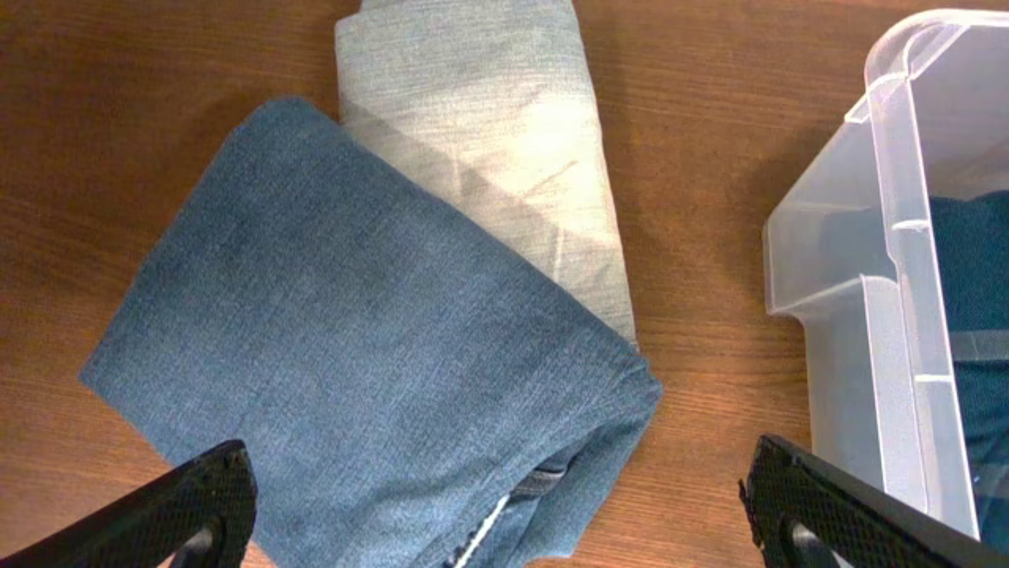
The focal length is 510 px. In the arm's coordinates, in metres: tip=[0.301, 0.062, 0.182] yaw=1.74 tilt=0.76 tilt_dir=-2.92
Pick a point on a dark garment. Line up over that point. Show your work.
Dark garment: at (338, 332)
Going straight down, the gripper lands at: (516, 456)
Offset right in the picture ≈ -0.079 m
Offset up in the picture ≈ 0.051 m
Picture right, in the arm's axes = (cos(yaw), sin(yaw)) = (cos(1.74), sin(1.74)) = (-0.168, 0.986)
Picture up, in the arm's axes = (-sin(yaw), cos(yaw)) = (-0.986, -0.168)
Move = offset right * picture right + offset up * picture up = -0.079 * (-0.168, 0.986) + 0.051 * (-0.986, -0.168) = (-0.037, -0.086) m
Target = tip + move = (0.301, 0.062) + (-0.037, -0.086) = (0.264, -0.024) m
Length of the move = sqrt((-0.037)^2 + (-0.086)^2) = 0.094 m
Lined up before the move (within 0.02 m)? 0.094 >= 0.02, so no
